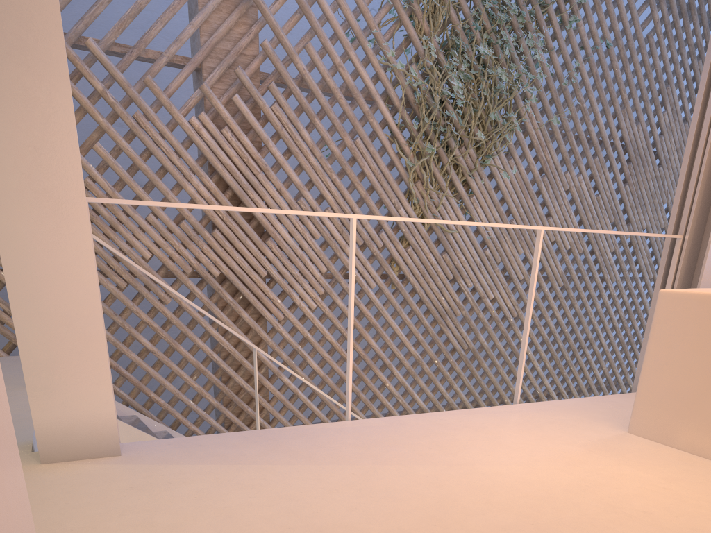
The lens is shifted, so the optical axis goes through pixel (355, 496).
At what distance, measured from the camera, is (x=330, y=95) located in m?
2.62

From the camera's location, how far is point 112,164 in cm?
216

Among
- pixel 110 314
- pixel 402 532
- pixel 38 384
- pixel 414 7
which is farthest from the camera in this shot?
pixel 414 7

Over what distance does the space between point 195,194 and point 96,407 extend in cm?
161

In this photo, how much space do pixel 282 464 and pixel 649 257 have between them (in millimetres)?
3933

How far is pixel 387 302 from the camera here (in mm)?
3075

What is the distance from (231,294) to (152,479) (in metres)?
1.82

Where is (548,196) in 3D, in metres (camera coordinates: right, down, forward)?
(1.12, -1.75, 3.33)

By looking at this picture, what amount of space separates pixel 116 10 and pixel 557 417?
3.54 m

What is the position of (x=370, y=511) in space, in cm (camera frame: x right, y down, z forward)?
(3, 3, 97)

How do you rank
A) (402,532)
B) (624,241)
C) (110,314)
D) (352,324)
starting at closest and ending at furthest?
(402,532), (352,324), (110,314), (624,241)

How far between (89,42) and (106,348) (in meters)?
1.64

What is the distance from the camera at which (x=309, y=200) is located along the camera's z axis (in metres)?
2.60

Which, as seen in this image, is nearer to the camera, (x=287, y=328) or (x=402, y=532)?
(x=402, y=532)

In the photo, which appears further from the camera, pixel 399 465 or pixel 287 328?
pixel 287 328

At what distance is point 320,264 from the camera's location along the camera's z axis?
8.95ft

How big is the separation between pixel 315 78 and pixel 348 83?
5.17 ft

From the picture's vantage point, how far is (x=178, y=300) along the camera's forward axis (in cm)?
245

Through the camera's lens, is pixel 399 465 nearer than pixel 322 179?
Yes

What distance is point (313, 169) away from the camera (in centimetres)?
256

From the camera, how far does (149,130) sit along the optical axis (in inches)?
85.9

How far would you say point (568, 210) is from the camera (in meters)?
3.45

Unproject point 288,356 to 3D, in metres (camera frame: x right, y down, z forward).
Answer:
(-0.34, -0.71, 2.89)
